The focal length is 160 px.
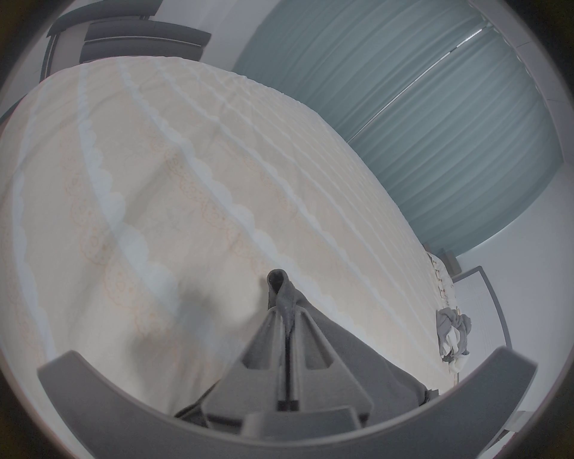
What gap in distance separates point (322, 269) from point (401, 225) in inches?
28.82

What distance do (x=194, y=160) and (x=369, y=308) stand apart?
0.255 m

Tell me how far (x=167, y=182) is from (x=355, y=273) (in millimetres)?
223

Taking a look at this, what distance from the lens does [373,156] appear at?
1.195m

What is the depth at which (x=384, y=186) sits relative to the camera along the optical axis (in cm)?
127.1

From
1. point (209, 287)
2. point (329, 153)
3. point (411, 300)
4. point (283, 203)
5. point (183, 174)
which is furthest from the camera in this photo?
point (329, 153)

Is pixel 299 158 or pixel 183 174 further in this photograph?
pixel 299 158

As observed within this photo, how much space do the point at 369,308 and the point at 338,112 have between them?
1.537 metres

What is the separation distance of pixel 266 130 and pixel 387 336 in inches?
14.90

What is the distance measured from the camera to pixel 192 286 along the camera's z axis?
81 millimetres

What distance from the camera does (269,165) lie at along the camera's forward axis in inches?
7.44

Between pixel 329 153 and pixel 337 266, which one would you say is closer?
pixel 337 266

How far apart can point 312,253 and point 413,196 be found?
1.585 m

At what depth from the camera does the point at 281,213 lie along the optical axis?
0.521 ft

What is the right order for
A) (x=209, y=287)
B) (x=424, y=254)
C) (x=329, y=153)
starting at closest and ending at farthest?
(x=209, y=287)
(x=329, y=153)
(x=424, y=254)

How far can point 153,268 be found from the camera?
71mm

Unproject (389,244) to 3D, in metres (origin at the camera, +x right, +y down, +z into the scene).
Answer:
(0.263, 0.039, 0.349)

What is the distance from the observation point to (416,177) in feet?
3.592

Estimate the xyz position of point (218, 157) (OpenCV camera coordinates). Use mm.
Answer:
(-69, -73, 142)

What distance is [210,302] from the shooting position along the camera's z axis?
0.082 metres

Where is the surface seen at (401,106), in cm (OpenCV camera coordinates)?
(95.0, -101.7, 87.8)

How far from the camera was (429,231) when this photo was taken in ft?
4.054

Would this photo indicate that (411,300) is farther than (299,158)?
Yes
